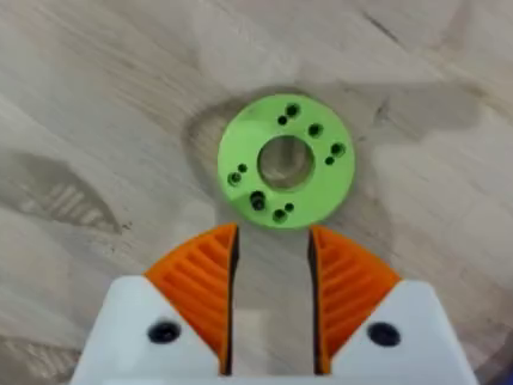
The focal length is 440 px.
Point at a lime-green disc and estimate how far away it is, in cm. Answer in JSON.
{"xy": [286, 117], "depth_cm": 27.3}
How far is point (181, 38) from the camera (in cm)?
28.1
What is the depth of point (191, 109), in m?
0.29
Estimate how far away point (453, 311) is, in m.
0.32
